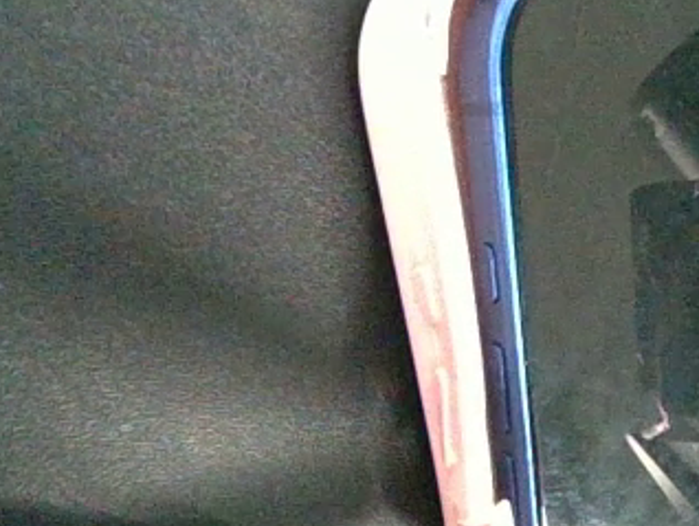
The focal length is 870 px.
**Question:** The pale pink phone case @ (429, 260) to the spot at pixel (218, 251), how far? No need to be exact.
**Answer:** 2 centimeters

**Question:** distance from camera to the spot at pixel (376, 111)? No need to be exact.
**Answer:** 9 centimeters

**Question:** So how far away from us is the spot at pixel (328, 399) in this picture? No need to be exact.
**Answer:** 10 centimeters

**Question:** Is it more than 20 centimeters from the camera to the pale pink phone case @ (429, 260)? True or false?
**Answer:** false

